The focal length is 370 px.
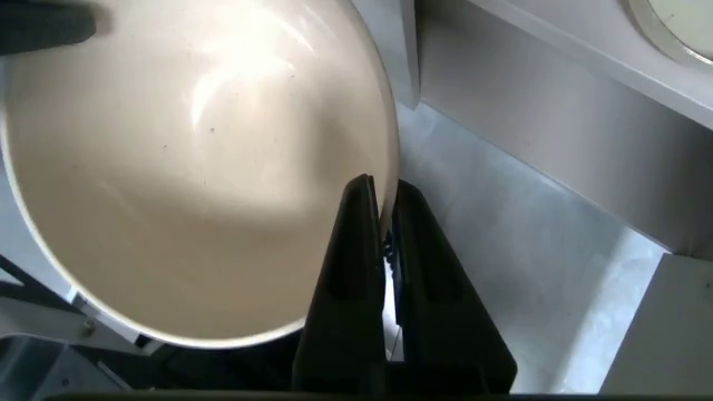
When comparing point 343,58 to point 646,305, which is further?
point 646,305

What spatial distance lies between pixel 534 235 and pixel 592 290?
4.84 inches

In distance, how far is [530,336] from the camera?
0.60m

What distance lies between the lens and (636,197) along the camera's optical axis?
45.3 centimetres

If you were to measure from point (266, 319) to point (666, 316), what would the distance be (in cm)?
46.0

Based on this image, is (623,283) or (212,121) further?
(623,283)

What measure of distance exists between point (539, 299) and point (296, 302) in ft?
1.81

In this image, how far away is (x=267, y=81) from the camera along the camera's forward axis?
196 millimetres

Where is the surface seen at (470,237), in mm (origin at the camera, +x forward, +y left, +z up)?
(619, -197, -66)

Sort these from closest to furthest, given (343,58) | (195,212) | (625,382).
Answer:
1. (343,58)
2. (195,212)
3. (625,382)

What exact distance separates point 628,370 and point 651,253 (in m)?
0.23

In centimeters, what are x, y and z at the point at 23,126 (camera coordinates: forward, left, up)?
(16.6, 15.2, 3.3)

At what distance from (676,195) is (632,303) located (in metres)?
0.21

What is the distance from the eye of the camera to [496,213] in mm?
608

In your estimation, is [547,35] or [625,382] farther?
[625,382]

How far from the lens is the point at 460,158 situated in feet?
2.03

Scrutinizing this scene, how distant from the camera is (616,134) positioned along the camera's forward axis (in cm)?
45.5

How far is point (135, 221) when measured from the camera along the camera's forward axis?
197 mm

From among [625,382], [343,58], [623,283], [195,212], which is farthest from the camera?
[623,283]

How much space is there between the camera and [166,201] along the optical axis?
0.21 m

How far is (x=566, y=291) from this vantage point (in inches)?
23.18

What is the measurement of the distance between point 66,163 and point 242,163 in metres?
0.09

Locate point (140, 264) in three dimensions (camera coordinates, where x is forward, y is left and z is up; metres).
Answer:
(0.188, 0.111, -0.034)
